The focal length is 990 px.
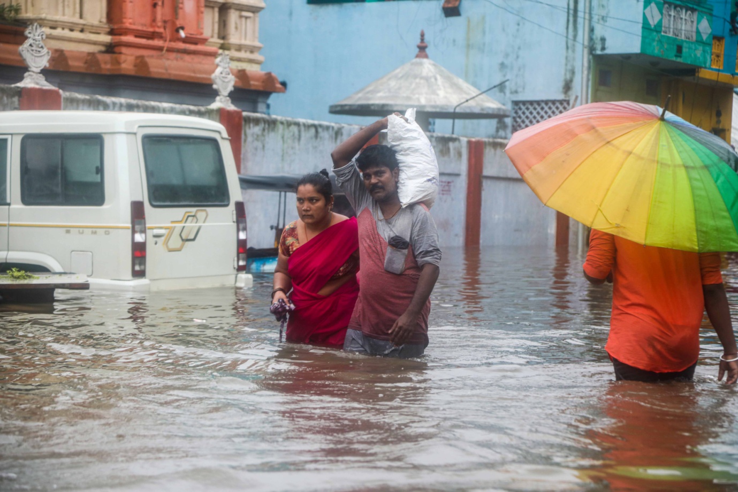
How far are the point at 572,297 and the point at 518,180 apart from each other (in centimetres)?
1115

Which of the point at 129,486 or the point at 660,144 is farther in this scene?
the point at 660,144

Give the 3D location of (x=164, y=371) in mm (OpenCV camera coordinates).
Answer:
(-1264, 775, 6125)

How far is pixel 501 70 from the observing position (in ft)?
80.1

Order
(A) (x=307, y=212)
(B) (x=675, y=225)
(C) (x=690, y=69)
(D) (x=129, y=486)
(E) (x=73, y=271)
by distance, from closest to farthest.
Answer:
(D) (x=129, y=486) < (B) (x=675, y=225) < (A) (x=307, y=212) < (E) (x=73, y=271) < (C) (x=690, y=69)

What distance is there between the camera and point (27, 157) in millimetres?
9383

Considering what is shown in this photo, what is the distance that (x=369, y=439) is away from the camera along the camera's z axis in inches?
178

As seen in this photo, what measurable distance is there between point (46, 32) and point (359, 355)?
1203 cm

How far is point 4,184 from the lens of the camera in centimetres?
947

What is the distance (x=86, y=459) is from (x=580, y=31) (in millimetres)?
20894

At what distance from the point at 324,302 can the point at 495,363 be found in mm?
1341

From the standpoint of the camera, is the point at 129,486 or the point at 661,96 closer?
the point at 129,486

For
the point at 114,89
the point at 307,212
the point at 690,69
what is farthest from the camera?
the point at 690,69

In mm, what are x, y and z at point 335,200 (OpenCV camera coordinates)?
(-469, -632, 13812)

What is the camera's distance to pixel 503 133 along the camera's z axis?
80.2ft

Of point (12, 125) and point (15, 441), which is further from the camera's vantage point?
point (12, 125)

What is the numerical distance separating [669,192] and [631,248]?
0.34 meters

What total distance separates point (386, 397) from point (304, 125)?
12271 millimetres

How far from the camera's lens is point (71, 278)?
8586 mm

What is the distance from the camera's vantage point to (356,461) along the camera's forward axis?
4.16 m

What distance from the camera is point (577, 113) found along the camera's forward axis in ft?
17.1

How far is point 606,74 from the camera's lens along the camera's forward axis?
79.9ft

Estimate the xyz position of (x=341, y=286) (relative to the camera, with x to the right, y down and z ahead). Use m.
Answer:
(-0.17, 0.25, 6.29)
